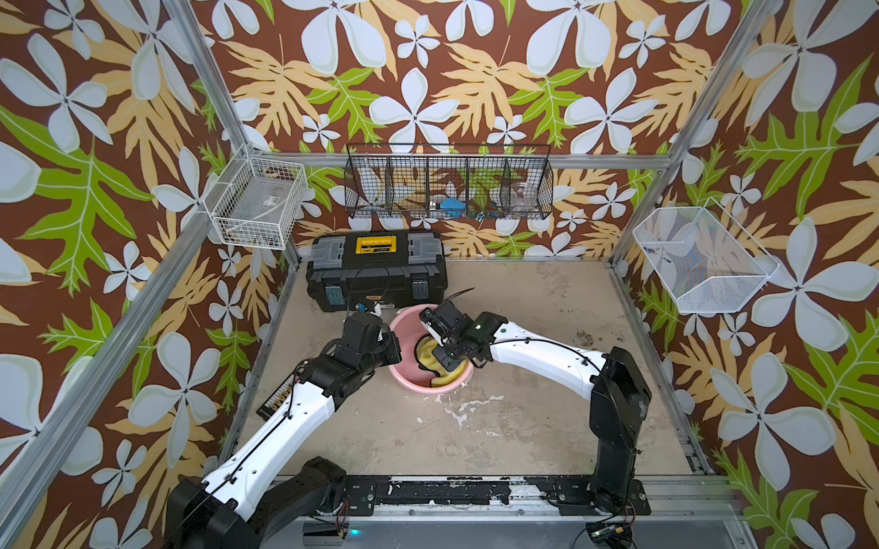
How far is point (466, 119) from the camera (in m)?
0.882
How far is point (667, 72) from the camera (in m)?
0.800
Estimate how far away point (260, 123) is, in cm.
89.4
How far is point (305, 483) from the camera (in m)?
0.600
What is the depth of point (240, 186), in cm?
87.7
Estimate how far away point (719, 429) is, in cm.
80.3
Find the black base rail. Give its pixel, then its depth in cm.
(353, 496), 75.6 cm
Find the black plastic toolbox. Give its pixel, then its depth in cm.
(368, 268), 96.6 cm
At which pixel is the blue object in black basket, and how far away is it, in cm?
(454, 207), 96.3 cm
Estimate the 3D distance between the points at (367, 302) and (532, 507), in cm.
69.0
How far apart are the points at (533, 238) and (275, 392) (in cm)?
95.4
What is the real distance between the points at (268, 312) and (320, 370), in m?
0.659
